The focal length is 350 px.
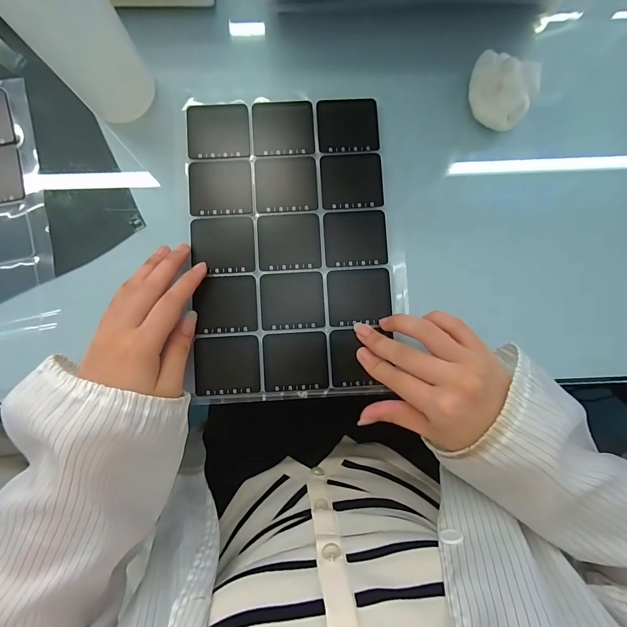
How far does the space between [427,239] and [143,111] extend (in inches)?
17.07

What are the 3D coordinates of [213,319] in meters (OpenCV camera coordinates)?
(-0.087, 0.005, 0.304)

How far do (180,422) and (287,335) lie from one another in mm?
110

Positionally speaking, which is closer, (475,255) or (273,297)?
(273,297)

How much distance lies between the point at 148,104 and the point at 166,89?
0.85 inches

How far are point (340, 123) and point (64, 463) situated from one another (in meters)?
0.339

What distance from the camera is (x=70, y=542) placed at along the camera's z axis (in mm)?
237

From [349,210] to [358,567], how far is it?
28.3 centimetres

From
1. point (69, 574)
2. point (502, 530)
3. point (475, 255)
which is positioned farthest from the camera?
point (475, 255)

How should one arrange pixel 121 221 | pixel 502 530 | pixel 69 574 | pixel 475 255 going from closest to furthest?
pixel 69 574 < pixel 502 530 < pixel 121 221 < pixel 475 255

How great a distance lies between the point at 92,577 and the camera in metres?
0.249

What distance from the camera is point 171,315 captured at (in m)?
0.270

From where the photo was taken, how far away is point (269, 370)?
0.302 metres

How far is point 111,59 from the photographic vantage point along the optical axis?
26.9cm

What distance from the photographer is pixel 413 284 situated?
0.601m

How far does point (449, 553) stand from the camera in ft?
0.816

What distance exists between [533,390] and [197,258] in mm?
286

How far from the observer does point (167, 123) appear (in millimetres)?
319

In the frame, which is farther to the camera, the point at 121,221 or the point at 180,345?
the point at 121,221

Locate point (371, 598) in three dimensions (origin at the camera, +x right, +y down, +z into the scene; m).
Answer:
(0.038, 0.187, 0.228)

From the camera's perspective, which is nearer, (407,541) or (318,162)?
(407,541)

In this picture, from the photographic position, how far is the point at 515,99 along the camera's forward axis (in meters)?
0.291

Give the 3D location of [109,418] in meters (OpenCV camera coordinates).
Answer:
(-0.137, 0.071, 0.233)
